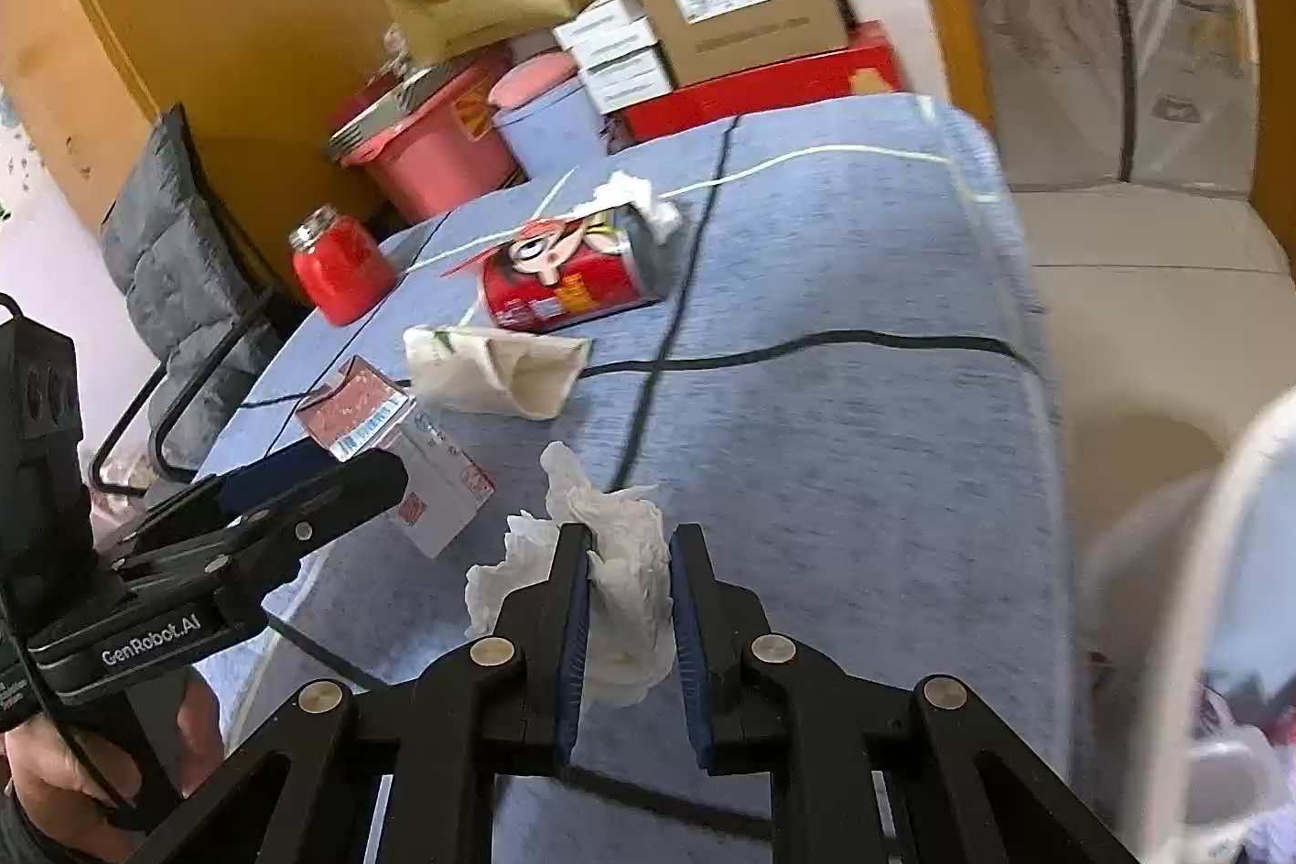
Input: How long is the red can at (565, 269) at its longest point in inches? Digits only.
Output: 3.7
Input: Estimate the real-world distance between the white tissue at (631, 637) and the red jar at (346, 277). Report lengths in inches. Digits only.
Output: 18.3
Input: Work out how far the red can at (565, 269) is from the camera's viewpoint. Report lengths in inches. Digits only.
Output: 10.4
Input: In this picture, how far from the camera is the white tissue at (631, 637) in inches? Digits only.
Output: 4.4
